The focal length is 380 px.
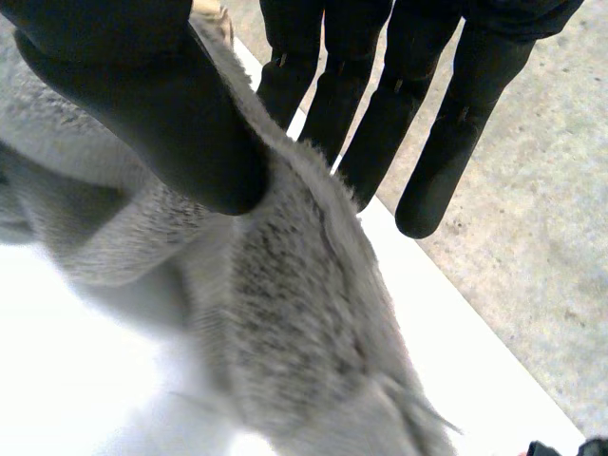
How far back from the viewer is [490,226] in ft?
1.954

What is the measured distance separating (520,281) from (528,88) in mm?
290

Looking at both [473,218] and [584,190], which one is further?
[473,218]

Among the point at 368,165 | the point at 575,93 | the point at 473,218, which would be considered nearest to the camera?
the point at 368,165

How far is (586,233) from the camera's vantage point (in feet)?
1.713

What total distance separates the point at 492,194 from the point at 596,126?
15.5 cm

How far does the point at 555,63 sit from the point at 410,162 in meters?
0.245

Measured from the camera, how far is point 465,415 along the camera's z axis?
1.324 ft

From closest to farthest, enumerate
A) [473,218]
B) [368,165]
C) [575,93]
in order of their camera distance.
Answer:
[368,165] → [575,93] → [473,218]

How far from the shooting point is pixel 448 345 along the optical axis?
48.8cm

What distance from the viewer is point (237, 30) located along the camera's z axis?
2.835 ft

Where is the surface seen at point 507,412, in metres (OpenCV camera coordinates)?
(0.258, 0.234, 0.461)

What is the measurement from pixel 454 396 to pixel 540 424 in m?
0.184

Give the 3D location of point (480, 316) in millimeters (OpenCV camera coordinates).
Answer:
(299, 153, 621)

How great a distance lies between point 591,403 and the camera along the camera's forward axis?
0.545 metres

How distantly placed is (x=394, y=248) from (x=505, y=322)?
21.7 centimetres

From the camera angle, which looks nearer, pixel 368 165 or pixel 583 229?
pixel 368 165

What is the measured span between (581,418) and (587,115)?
17.36 inches

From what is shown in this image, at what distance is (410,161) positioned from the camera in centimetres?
66.1

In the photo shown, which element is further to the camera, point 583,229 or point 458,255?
point 458,255

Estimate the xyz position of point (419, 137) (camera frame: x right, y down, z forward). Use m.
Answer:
(0.206, -0.152, 0.647)

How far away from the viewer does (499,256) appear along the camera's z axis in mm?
593

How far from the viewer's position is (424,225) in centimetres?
12.3
